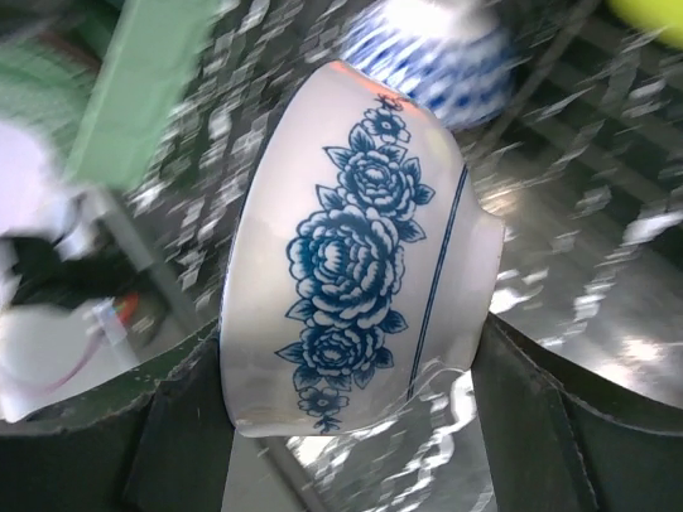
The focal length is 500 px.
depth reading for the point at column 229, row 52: 54 cm
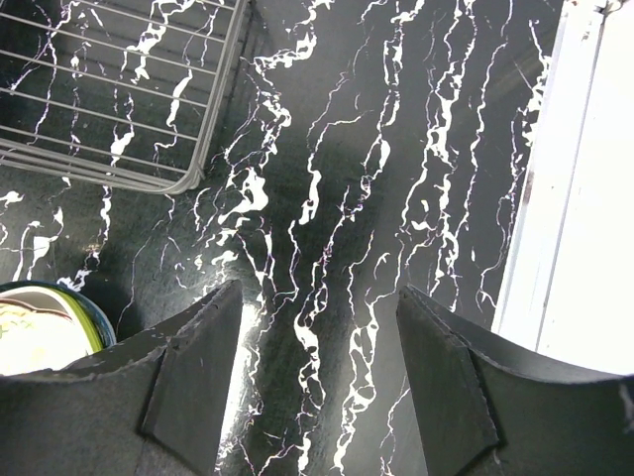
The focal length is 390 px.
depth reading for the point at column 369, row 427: 36 cm
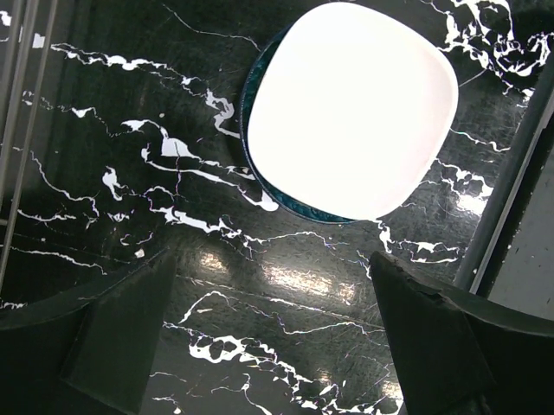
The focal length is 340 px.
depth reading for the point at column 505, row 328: 6 cm
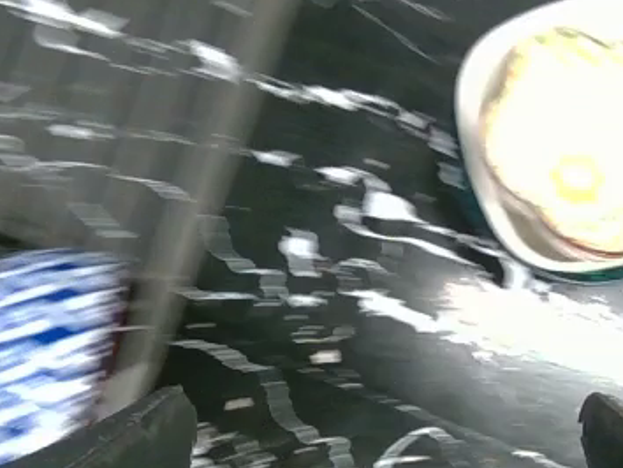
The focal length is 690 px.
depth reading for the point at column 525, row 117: 27 cm
